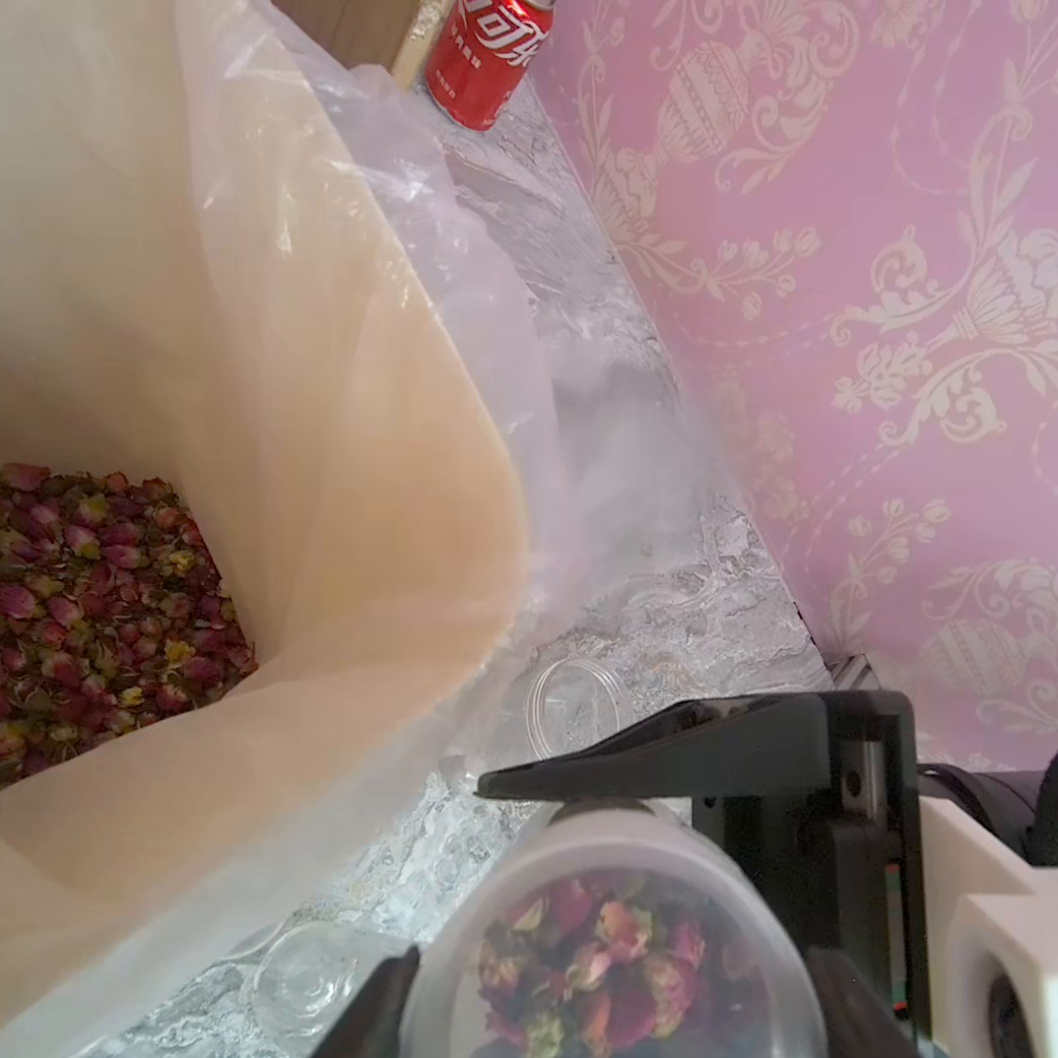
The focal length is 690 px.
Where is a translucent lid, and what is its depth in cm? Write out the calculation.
Location: (613, 1034)
Edge pixels: (405, 1013), (818, 1013)
Apparent size = 818 − 405 = 413 px
Actual size ≈ 4.9 cm
Depth = focal length × actual size / apparent size = 690 × 4.9 / 413 = 8.2 cm
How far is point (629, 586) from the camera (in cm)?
57.0
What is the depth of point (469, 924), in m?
0.087
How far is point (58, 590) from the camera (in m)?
0.299
